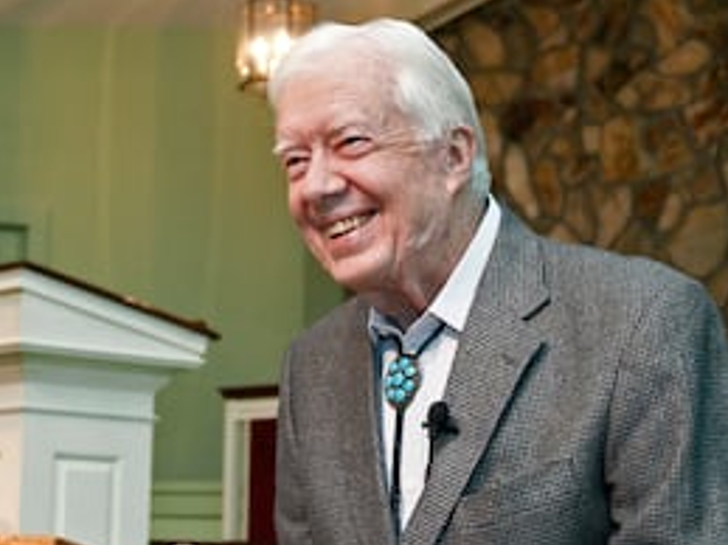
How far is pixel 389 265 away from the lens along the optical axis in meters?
1.32

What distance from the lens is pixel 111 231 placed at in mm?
8421

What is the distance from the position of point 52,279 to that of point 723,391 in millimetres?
2306

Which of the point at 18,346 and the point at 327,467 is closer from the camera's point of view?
the point at 327,467

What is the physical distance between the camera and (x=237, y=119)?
28.3 ft

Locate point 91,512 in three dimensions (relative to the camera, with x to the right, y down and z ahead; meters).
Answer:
(-0.55, 0.48, 3.60)

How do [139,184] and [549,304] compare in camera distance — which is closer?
[549,304]

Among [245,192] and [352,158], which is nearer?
[352,158]

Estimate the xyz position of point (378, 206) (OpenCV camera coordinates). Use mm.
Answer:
(10, -48, 1308)

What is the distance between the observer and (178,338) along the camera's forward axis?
145 inches

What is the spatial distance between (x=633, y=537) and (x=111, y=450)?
2543mm

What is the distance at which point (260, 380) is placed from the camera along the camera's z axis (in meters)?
8.29

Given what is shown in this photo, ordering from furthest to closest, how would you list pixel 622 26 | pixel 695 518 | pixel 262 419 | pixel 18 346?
pixel 622 26
pixel 262 419
pixel 18 346
pixel 695 518

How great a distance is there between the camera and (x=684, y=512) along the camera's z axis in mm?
1212

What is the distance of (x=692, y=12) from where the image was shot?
7.47 metres

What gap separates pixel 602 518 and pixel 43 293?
7.53ft

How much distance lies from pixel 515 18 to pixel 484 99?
0.39 metres

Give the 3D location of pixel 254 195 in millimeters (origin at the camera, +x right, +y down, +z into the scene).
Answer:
(-520, -366, 8546)

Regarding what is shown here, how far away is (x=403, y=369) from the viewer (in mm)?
1394

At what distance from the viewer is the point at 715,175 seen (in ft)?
24.0

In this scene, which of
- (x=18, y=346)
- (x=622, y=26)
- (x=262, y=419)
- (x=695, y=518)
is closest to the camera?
(x=695, y=518)

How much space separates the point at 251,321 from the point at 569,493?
7.18 meters

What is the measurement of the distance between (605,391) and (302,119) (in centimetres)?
29
